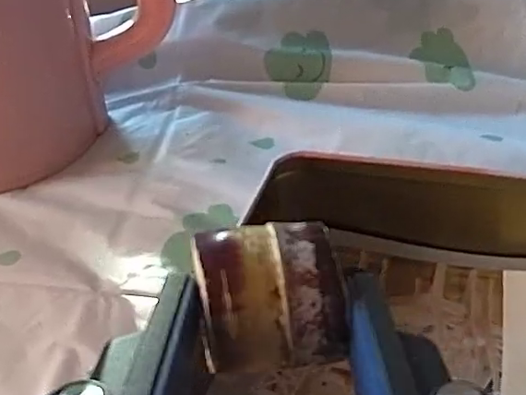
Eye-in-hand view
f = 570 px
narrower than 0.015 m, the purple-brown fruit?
no
